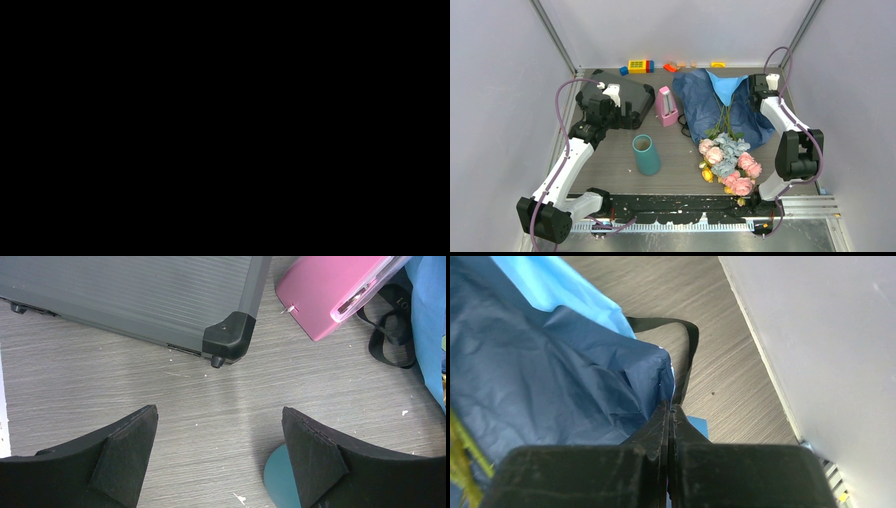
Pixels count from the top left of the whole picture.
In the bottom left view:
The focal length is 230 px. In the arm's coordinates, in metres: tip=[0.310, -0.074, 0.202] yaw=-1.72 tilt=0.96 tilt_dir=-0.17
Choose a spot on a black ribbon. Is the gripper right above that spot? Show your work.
Black ribbon: pixel (389, 329)
Where the gripper would land: (216, 406)
Gap right in the picture ≈ 0.267 m
Gap up in the picture ≈ 0.117 m
Picture right, in the arm's axes = (cos(yaw), sin(yaw)) = (cos(-1.72), sin(-1.72)) = (-0.149, -0.989)
Picture up, in the arm's axes = (-sin(yaw), cos(yaw)) = (0.989, -0.149)
Move = gap right × picture right + gap up × picture up = 0.267 × (-0.149, -0.989) + 0.117 × (0.989, -0.149) = (0.076, -0.281) m
Target = tip + move = (0.310, -0.074) + (0.076, -0.281) = (0.386, -0.355) m
Length of the move = √(0.076² + (-0.281)²) = 0.291 m
Lined up (within 0.02 m)? 0.291 ≥ 0.02, so no
